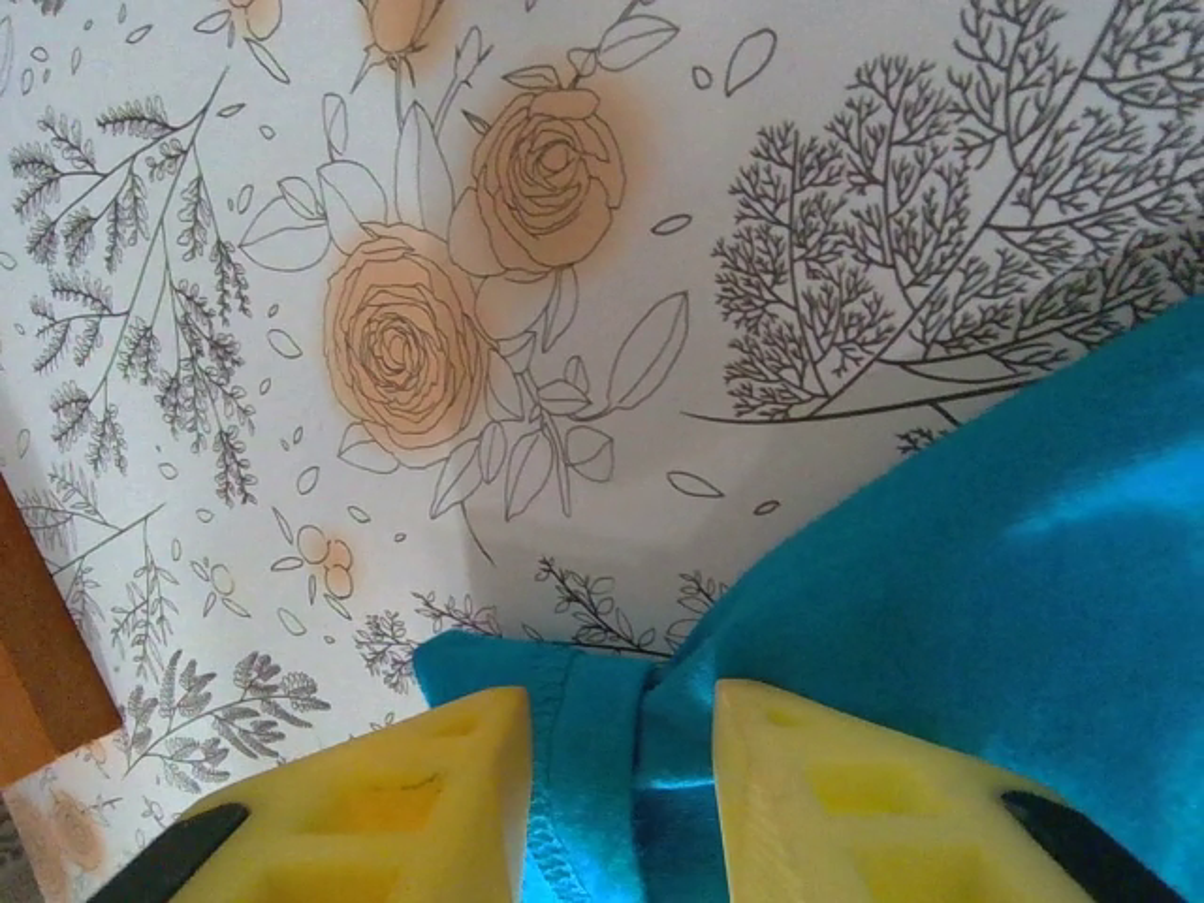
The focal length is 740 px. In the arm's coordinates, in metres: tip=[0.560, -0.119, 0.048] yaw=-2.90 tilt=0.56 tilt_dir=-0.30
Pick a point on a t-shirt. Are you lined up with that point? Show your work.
T-shirt: at (1016, 567)
Going straight down, the gripper lands at: (657, 685)
Error right in the picture ≈ 0.043 m
Error up in the picture ≈ 0.022 m
Picture right, in the arm's axes = (cos(yaw), sin(yaw)) = (cos(-2.90), sin(-2.90)) = (-0.971, -0.239)
Picture up, in the arm's axes = (-sin(yaw), cos(yaw)) = (0.239, -0.971)
Move = error right · picture right + error up · picture up = 0.043 · (-0.971, -0.239) + 0.022 · (0.239, -0.971) = (-0.036, -0.032) m
New position = tip + move = (0.560, -0.119) + (-0.036, -0.032) = (0.524, -0.151) m
Distance to move = √((-0.036)² + (-0.032)²) = 0.048 m
Lined up (within 0.02 m)? 0.048 ≥ 0.02, so no
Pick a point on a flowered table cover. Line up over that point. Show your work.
Flowered table cover: at (567, 189)
Going straight down, the gripper lands at: (657, 685)
Error right in the picture ≈ -0.019 m
Error up in the picture ≈ 0.070 m
Picture right, in the arm's axes = (cos(yaw), sin(yaw)) = (cos(-2.90), sin(-2.90)) = (-0.971, -0.239)
Picture up, in the arm's axes = (-sin(yaw), cos(yaw)) = (0.239, -0.971)
Move = error right · picture right + error up · picture up = -0.019 · (-0.971, -0.239) + 0.070 · (0.239, -0.971) = (0.035, -0.063) m
New position = tip + move = (0.560, -0.119) + (0.035, -0.063) = (0.595, -0.182) m
Distance to move = √(0.035² + (-0.063)²) = 0.072 m
Lined up already (within 0.02 m)? 0.072 ≥ 0.02, so no
